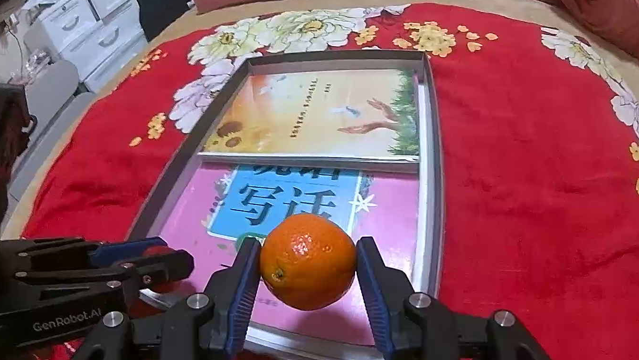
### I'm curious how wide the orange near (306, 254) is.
about 3.8 centimetres

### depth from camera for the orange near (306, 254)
about 10.5 centimetres

